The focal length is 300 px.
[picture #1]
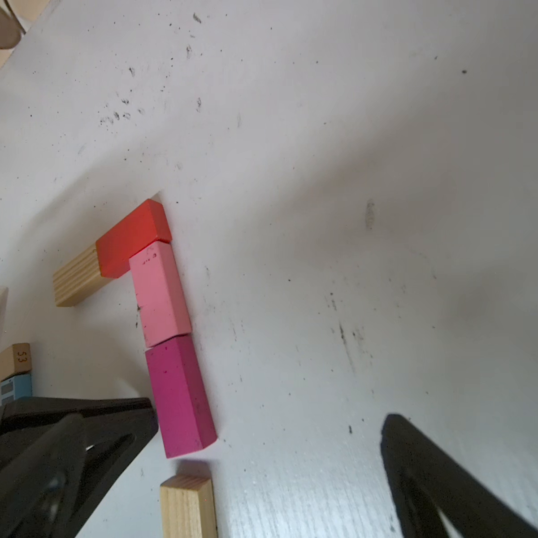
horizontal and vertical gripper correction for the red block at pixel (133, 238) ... Left 6.9 cm and up 0.7 cm.
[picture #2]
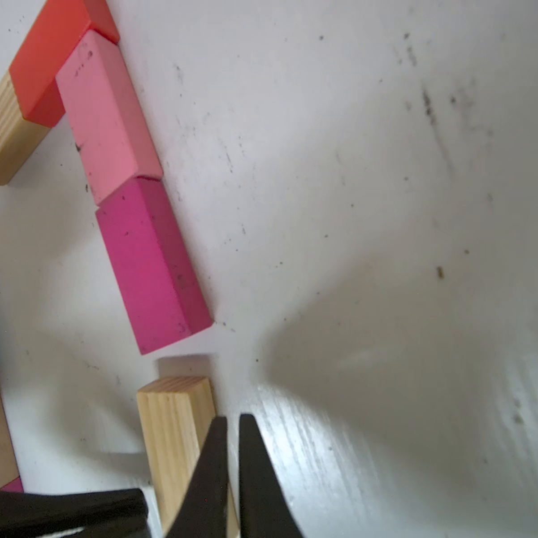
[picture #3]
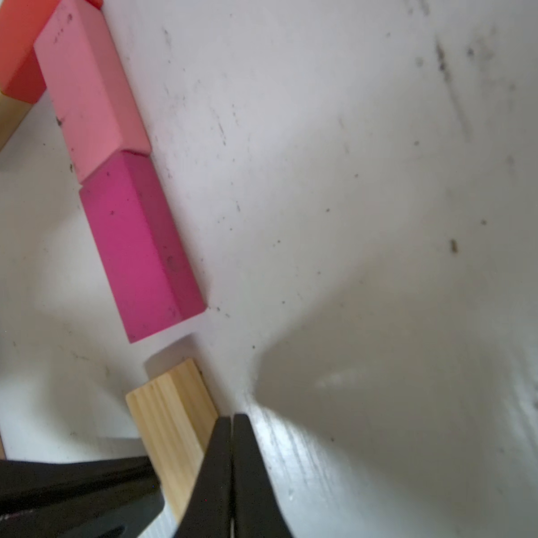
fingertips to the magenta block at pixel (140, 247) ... 6.5 cm.
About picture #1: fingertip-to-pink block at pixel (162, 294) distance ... 11.5 cm.
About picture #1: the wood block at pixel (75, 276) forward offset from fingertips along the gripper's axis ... 15.4 cm.
